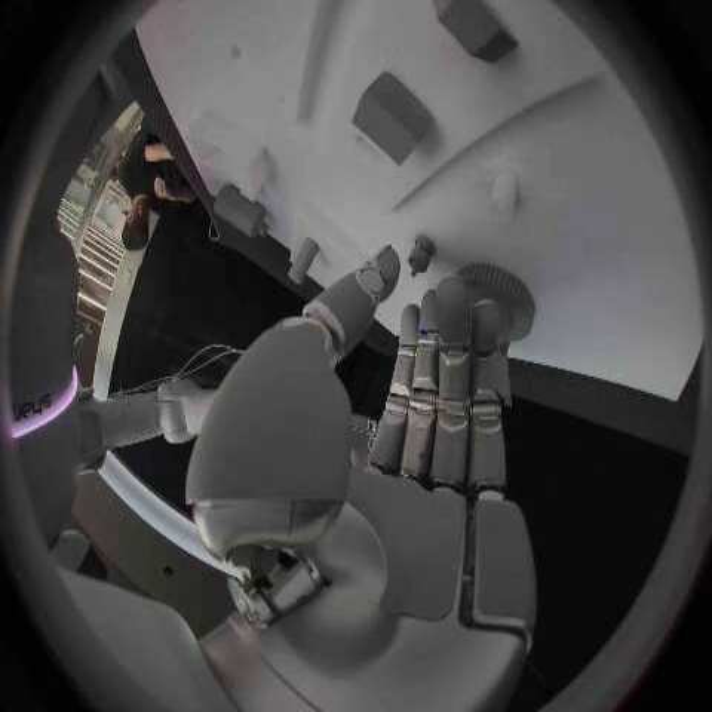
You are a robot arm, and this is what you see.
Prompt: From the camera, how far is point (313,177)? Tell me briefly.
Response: Looks like 0.117m.

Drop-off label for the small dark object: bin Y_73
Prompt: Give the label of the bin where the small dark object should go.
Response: Y_73

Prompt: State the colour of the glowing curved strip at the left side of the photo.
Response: purple

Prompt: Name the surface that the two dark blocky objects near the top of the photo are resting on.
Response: a pale tabletop

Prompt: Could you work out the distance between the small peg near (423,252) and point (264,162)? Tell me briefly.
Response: Estimated: 0.135m.

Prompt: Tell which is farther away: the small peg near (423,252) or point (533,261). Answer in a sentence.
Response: I'd go with the small peg near (423,252).

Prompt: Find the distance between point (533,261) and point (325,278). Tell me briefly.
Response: Straight line: 0.231m.

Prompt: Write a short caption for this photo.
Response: Robot hand reaching towards a cluttered table

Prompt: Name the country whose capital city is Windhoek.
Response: Windhoek is the capital of Namibia.

